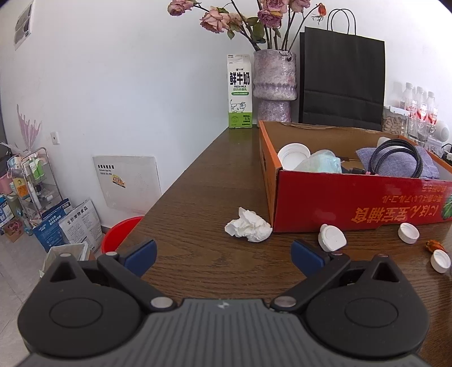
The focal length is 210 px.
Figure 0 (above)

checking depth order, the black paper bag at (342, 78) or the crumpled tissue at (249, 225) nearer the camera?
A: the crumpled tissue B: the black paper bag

A

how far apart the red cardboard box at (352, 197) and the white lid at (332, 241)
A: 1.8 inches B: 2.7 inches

A

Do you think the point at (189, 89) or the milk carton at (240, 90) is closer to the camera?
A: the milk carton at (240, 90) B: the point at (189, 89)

A

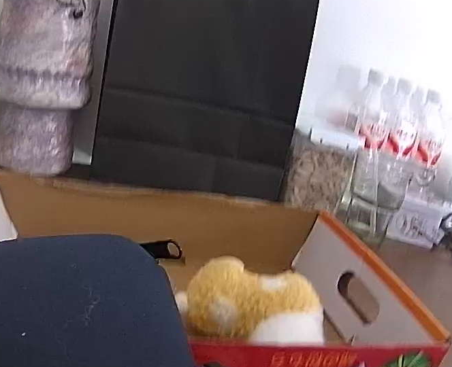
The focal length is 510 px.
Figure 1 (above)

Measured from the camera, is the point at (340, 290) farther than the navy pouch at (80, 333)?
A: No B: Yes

B

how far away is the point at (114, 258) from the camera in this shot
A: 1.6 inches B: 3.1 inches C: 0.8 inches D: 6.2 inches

D

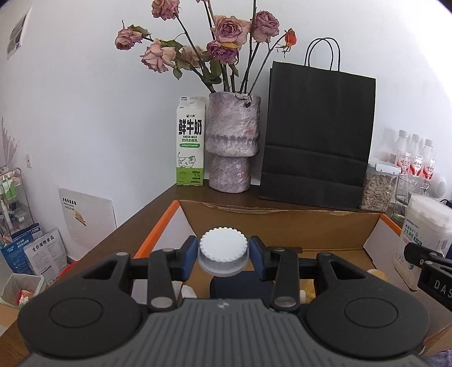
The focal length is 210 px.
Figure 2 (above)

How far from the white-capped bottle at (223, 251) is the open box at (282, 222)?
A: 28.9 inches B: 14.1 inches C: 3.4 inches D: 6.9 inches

D

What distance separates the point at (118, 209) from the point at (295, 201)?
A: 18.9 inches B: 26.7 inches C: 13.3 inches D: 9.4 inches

B

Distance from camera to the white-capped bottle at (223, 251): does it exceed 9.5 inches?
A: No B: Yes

A

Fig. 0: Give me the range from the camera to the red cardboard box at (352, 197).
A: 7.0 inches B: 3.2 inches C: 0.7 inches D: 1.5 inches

A

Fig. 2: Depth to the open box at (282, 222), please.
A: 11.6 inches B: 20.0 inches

A

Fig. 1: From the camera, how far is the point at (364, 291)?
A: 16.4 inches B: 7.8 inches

A

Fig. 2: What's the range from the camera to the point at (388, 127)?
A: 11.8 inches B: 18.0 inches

B

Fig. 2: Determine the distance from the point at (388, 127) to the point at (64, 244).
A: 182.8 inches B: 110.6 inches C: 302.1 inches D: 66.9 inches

D

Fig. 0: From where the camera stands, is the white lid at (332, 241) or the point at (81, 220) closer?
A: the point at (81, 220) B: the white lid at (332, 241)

B

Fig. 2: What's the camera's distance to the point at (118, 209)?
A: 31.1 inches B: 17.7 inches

A

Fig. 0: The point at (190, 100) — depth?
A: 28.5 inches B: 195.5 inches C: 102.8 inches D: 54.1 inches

A

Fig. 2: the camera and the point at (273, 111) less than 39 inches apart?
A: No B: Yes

B

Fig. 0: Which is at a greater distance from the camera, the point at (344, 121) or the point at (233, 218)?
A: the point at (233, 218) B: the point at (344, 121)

B

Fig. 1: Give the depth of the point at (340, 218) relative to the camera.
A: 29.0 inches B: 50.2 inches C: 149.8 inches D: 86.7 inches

A

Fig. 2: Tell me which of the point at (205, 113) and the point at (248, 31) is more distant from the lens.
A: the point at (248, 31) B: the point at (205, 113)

B

